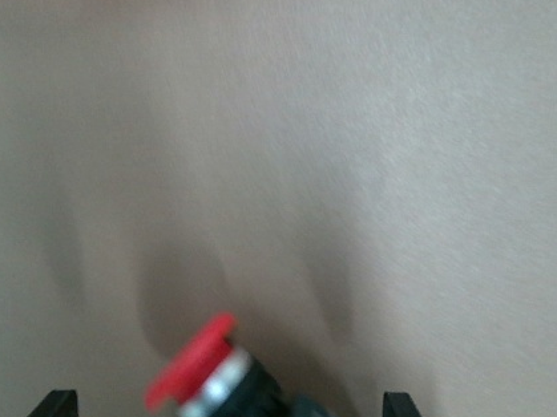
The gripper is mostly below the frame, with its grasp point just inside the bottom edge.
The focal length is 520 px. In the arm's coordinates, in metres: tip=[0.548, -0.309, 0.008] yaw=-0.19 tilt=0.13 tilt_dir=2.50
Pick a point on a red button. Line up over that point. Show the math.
Red button: at (222, 383)
Spot straight below the gripper: (232, 403)
Gap right in the image ≈ 0.001 m
Gap up in the image ≈ 0.015 m
Image right, in the arm's axes = (cos(yaw), sin(yaw)) = (cos(-0.19), sin(-0.19)) = (0.982, -0.189)
Image up, in the arm's axes = (-sin(yaw), cos(yaw)) = (0.189, 0.982)
Move = gap right × image right + gap up × image up = 0.001 × (0.982, -0.189) + 0.015 × (0.189, 0.982) = (0.004, 0.015) m
Target = tip + move = (0.548, -0.309) + (0.004, 0.015) = (0.552, -0.294) m
Distance to move = √(0.004² + 0.015²) = 0.016 m
Lined up before moving (within 0.02 m)? 0.016 < 0.02, so yes
